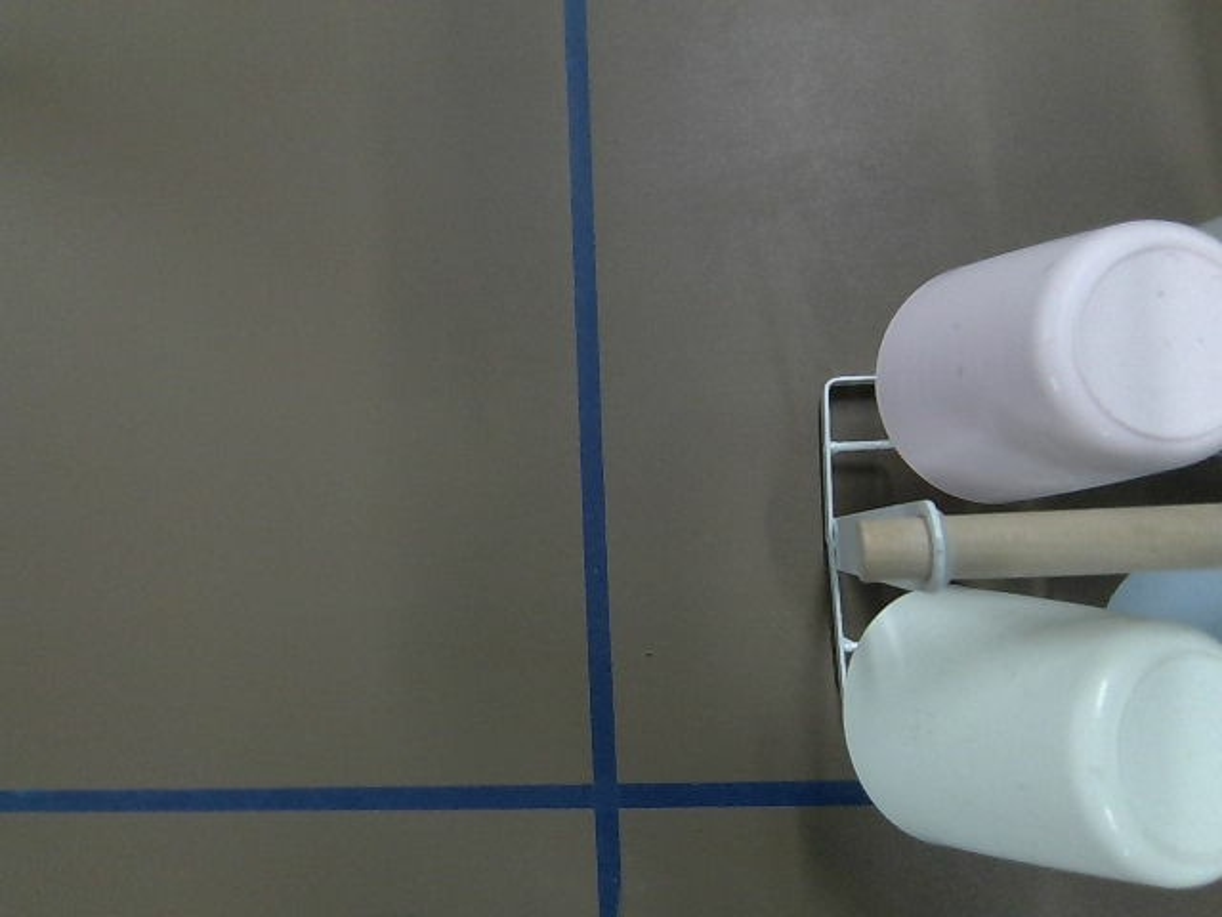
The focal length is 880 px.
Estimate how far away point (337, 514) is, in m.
0.388
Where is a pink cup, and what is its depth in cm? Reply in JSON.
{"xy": [1070, 365], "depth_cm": 19.9}
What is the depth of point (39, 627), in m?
0.404
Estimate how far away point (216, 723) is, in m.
0.389
